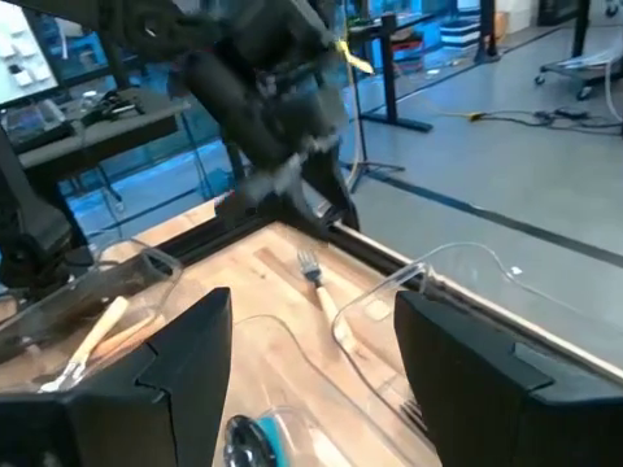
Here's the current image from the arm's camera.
**Question:** Which of point (x=326, y=265) and point (x=589, y=292) is at the front, depth-wise?
a) point (x=589, y=292)
b) point (x=326, y=265)
**Answer:** b

**Question:** Work out how far point (x=213, y=170) is from the camera's viewpoint.
a) 3.11 m
b) 1.96 m
**Answer:** a

**Question:** Point (x=356, y=276) is how far from the camera?
a) 0.55 m
b) 1.93 m
c) 1.03 m
**Answer:** a

